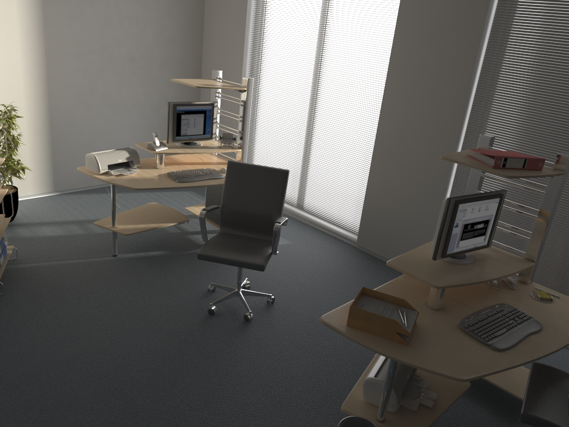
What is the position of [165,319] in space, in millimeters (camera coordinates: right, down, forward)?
(-863, 767, 3570)

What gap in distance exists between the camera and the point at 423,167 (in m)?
4.41

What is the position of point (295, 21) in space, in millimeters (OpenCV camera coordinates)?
(118, -2089, 5377)

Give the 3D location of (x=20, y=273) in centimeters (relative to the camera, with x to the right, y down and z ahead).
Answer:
(-211, 48, 393)

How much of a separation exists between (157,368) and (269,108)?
3492 mm

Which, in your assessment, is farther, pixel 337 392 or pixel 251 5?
pixel 251 5

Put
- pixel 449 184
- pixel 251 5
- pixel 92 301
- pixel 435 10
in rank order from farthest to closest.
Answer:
pixel 251 5
pixel 449 184
pixel 435 10
pixel 92 301

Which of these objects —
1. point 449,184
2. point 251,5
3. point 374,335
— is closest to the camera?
point 374,335

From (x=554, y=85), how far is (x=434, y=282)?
201cm

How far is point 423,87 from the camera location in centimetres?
426

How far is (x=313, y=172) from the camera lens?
17.8ft

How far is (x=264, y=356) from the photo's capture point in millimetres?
3309

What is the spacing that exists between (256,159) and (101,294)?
2.85m

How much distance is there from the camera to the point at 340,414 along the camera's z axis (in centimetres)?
289

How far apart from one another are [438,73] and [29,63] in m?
3.94

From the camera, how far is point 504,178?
399 centimetres

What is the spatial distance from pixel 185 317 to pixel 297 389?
1040 millimetres

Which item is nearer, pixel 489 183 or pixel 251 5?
pixel 489 183

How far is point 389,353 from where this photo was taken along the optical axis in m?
2.28

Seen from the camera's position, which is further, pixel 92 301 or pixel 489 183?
pixel 489 183

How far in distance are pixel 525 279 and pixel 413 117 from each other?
6.07ft

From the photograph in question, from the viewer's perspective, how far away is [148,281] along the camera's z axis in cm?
403

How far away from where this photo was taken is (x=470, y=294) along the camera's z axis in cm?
289
